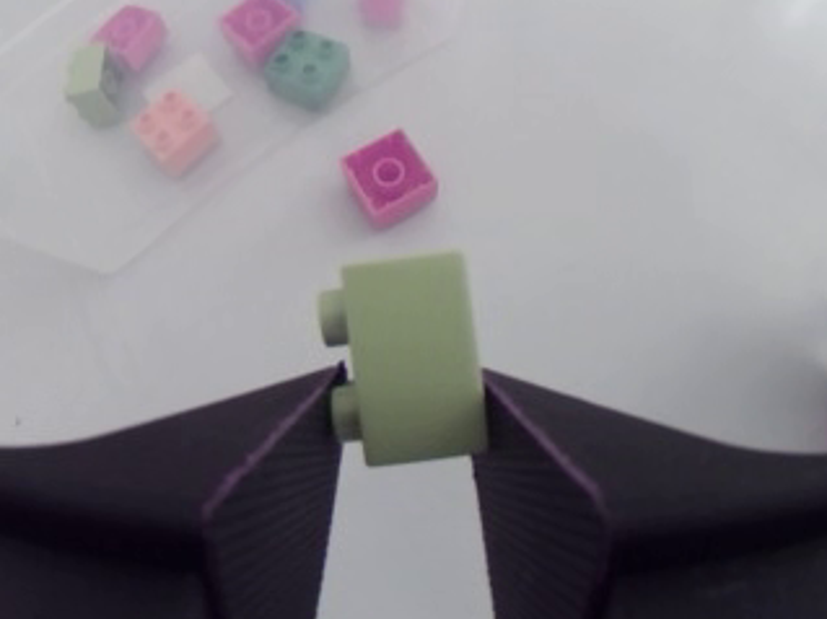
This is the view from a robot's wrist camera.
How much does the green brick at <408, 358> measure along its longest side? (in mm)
33mm.
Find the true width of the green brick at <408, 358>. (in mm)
20mm.
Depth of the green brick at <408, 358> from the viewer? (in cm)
9.0cm.
